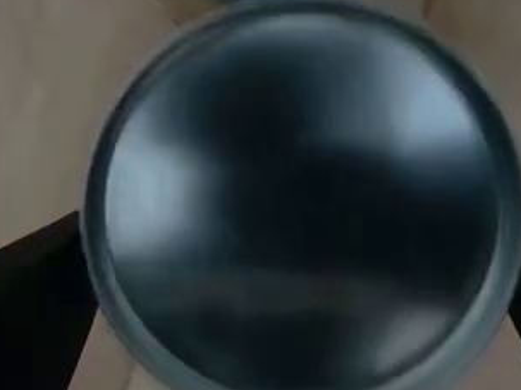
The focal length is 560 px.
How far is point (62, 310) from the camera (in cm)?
8.6
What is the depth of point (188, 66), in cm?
7.7
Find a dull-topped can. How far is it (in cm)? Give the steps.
Position in the image: (305, 213)
Opposite edges: (107, 314), (500, 117)
Span in the image = sqrt((500 - 107)^2 + (314 - 117)^2) = 440 px
Real span ≈ 6.1 cm
Depth = focal length * real span / span in the image = 560 * 6.1 / 440 = 7.8 cm
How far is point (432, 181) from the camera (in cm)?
7.6
